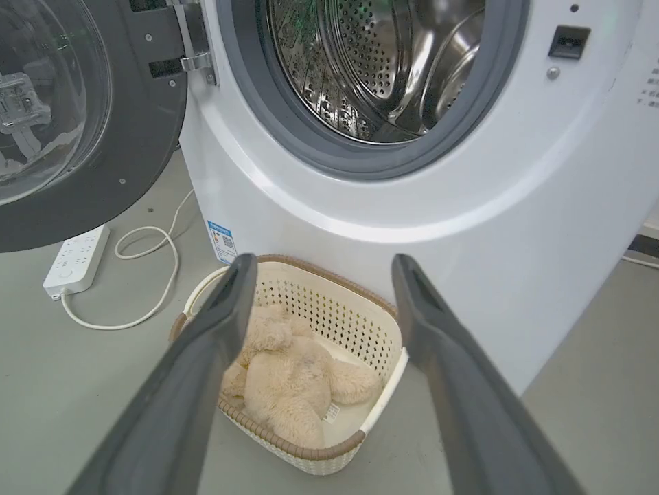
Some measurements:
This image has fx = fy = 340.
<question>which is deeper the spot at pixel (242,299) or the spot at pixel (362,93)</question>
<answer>the spot at pixel (362,93)</answer>
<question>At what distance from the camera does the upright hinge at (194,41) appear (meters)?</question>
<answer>approximately 0.429 m</answer>
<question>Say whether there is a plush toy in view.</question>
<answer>Yes, there is.</answer>
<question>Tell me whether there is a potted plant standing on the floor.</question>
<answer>No, there isn't.</answer>
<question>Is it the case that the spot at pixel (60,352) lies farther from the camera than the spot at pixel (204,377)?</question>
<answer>yes</answer>
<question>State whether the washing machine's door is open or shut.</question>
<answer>Open</answer>
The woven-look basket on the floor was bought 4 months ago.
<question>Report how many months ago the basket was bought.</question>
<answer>The basket was bought 4 months ago.</answer>
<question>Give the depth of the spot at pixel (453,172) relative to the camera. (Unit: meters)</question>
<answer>approximately 0.354 m</answer>
